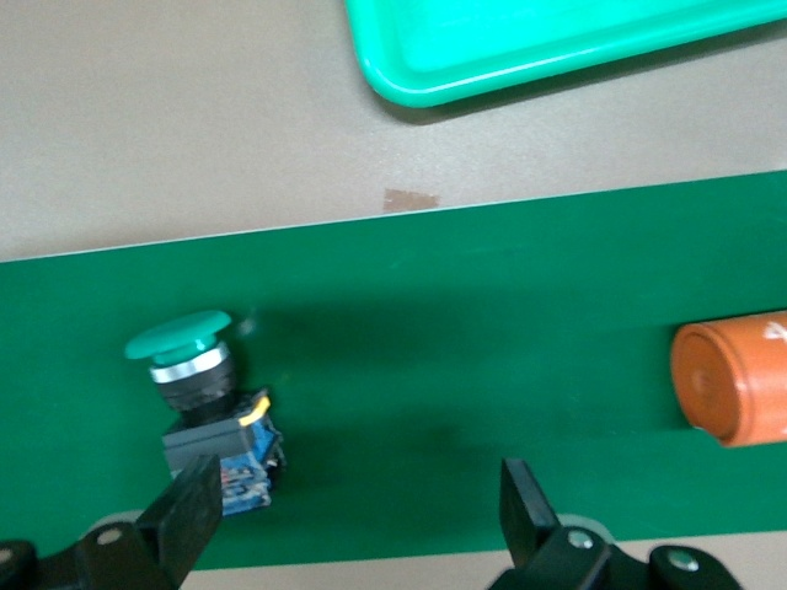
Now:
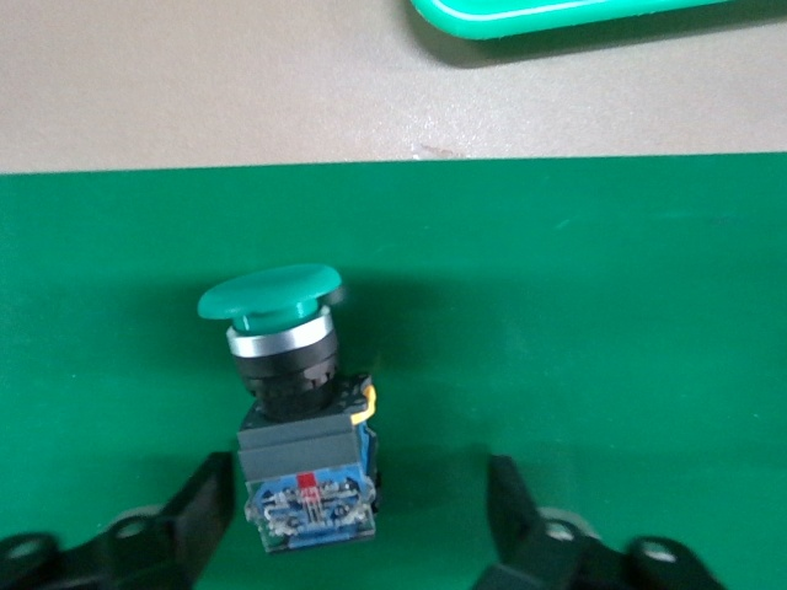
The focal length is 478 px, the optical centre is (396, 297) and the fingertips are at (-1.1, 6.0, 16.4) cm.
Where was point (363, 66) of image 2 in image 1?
[339, 132]
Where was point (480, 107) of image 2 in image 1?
[437, 154]
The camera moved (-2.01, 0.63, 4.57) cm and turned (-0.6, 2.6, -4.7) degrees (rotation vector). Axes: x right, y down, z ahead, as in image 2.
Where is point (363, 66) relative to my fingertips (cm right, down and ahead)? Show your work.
In image 1: (339, 132)
Lens distortion: small
Corrected for the turn = (339, 132) rotated by (0.6, -2.6, 4.7) degrees = (331, 120)
Parallax in y = 120 - 66 = 54 px
Pixels from centre = 120 - 297 = -177 px
Depth = (focal length × move down - pixels from centre × move ahead) / parallax = (478 × 0.63 - (-177) × 4.57) / 54 = (301.14 - (-808.89)) / 54 = 1110.03 / 54 = 20.6 cm
Right of the camera = (x - centre x) × depth / focal length = (363 - 396) × 20.6 / 478 = -1.4 cm
Down from the camera = (y - centre y) × depth / focal length = (66 - 297) × 20.6 / 478 = -10.0 cm
Offset = (right, down, depth) - fingertips = (-1.4, -10.0, 20.6) - (-1.1, 6.0, 16.4) = (-0.3, -16.0, 4.2) cm
Would the fingertips close on that exact spot? no
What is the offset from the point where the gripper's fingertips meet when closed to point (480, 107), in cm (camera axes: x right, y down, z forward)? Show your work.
In image 1: (437, 154)
Lens distortion: small
Corrected for the turn = (437, 154) rotated by (0.6, -2.6, 4.7) degrees = (427, 152)
Parallax in x = 427 - 480 = -53 px
Pixels from centre = 427 - 396 = 31 px
Depth = (focal length × move right - pixels from centre × move ahead) / parallax = (478 × (-2.01) - 31 × 4.57) / (-53) = (-960.78 - 141.67) / (-53) = -1102.45 / (-53) = 20.8 cm
Right of the camera = (x - centre x) × depth / focal length = (480 - 396) × 20.8 / 478 = 3.7 cm
Down from the camera = (y - centre y) × depth / focal length = (107 - 297) × 20.8 / 478 = -8.3 cm
Offset = (right, down, depth) - fingertips = (3.7, -8.3, 20.8) - (-1.1, 6.0, 16.4) = (4.8, -14.3, 4.4) cm
Would the fingertips close on that exact spot? no
